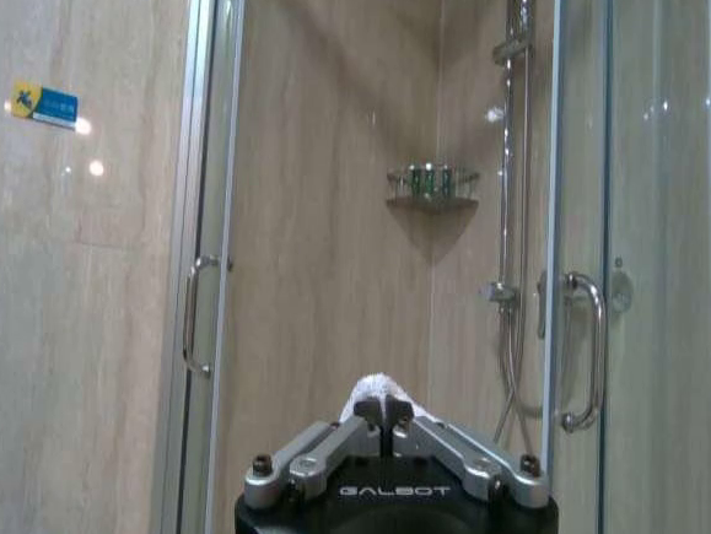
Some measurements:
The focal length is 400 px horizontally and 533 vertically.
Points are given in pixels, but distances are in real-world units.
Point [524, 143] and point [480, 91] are 0.25 metres apart.
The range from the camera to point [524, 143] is 1.07 metres.
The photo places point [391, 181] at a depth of 1.33 metres.
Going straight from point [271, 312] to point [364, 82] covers 0.63 metres.
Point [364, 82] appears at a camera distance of 1.31 metres.
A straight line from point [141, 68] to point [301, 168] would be 0.45 metres long.
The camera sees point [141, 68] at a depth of 1.02 metres.
